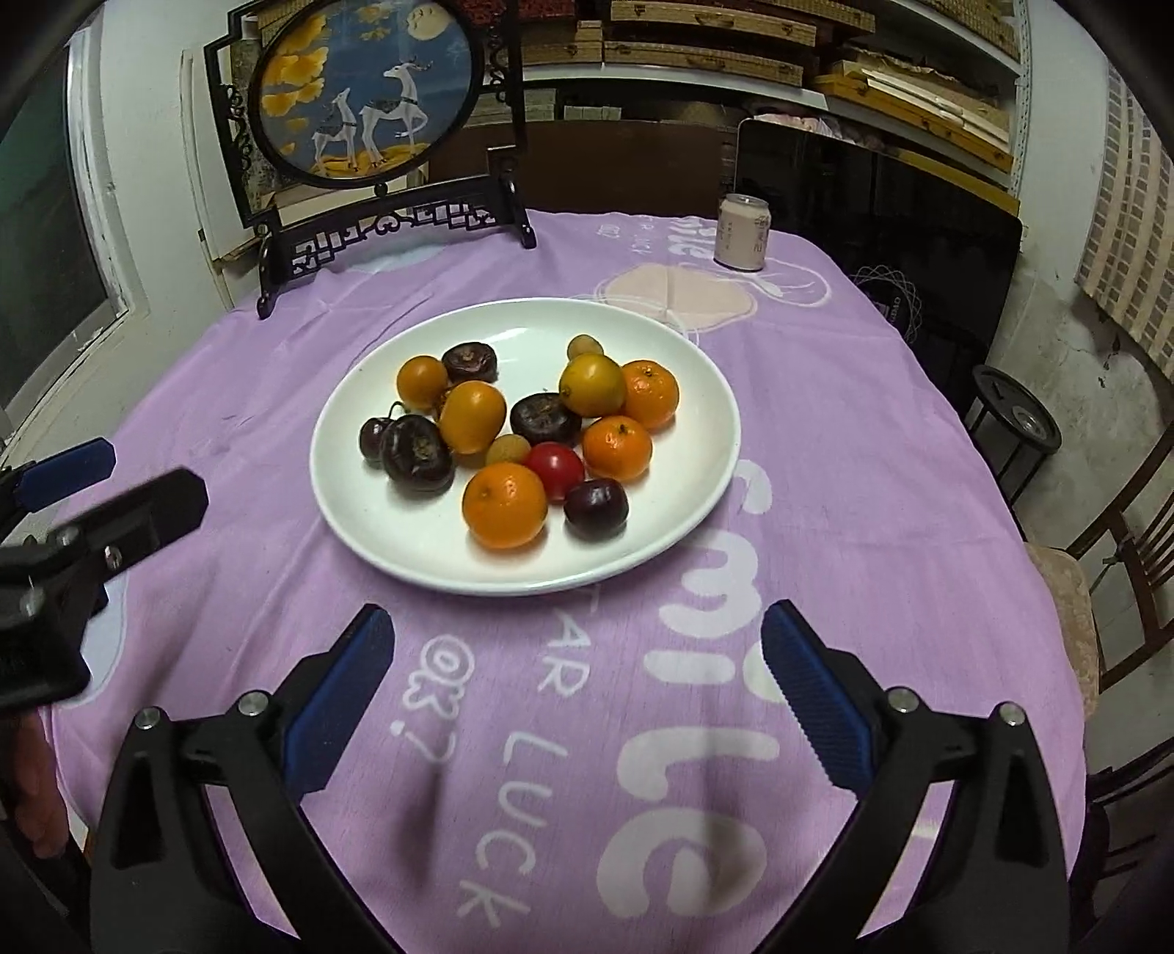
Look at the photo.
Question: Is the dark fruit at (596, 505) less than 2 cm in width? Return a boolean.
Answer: false

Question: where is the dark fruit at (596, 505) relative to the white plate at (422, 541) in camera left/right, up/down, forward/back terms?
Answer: 9.1 cm right, then 2.1 cm up, then 1.1 cm back

